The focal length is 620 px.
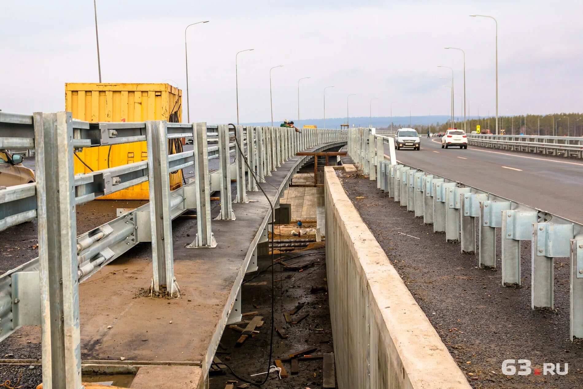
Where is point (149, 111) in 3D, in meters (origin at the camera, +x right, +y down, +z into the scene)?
(-3.03, -1.76, 13.12)

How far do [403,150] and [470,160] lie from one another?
15.2m

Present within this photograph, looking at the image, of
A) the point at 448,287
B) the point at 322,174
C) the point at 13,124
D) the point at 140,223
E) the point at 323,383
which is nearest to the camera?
the point at 13,124

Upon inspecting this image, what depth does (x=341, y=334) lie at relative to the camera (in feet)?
27.1

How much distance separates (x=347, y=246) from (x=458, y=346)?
10.0 ft

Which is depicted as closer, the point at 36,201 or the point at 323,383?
the point at 36,201

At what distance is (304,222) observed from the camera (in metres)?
39.7

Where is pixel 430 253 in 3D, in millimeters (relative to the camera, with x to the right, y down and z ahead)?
(1624, 693, 7203)

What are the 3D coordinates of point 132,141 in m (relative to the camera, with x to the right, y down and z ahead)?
(-1.16, -0.39, 4.47)

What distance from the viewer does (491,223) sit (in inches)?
248

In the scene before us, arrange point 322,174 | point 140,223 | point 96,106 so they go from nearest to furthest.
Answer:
point 140,223 → point 96,106 → point 322,174

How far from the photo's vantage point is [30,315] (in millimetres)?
2912

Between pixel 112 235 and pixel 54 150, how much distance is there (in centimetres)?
129

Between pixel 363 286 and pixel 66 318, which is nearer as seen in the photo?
pixel 66 318

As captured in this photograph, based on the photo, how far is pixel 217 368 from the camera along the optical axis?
991cm

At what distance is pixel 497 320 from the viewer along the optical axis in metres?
4.75

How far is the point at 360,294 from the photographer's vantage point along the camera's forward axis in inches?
215

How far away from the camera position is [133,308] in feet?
15.7

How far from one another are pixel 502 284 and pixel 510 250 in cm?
35

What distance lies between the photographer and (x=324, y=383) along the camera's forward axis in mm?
9180

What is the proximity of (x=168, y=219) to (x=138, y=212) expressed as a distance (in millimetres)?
241

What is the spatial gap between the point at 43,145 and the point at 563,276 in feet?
16.3

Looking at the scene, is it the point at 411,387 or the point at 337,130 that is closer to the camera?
the point at 411,387
